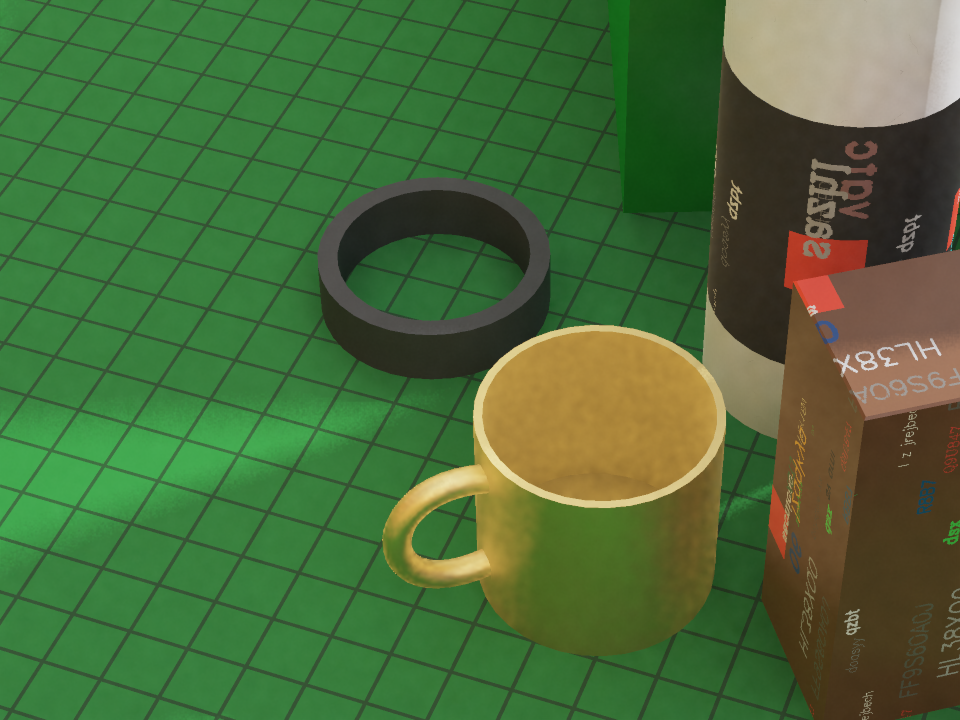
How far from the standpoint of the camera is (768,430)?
0.915m

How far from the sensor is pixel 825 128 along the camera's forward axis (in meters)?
0.806

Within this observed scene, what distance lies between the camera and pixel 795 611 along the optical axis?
0.820m

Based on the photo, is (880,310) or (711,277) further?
(711,277)

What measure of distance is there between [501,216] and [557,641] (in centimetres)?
20.7

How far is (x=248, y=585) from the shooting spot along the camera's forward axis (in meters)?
0.870

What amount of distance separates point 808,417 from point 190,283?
31.5 cm

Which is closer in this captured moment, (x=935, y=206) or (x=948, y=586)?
(x=948, y=586)

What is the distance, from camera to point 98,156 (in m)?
1.040

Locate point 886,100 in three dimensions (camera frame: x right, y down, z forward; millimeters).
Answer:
(133, -85, 795)

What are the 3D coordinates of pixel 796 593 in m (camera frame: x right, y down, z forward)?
(0.106, 0.078, 0.814)

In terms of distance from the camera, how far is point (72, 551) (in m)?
0.883

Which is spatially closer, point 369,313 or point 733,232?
point 733,232

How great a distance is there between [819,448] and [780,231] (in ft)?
0.373

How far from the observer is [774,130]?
818 millimetres

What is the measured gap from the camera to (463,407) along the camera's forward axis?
36.64 inches

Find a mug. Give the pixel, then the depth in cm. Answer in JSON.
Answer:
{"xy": [589, 447], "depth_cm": 89.0}

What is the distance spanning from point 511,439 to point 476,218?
0.492 ft
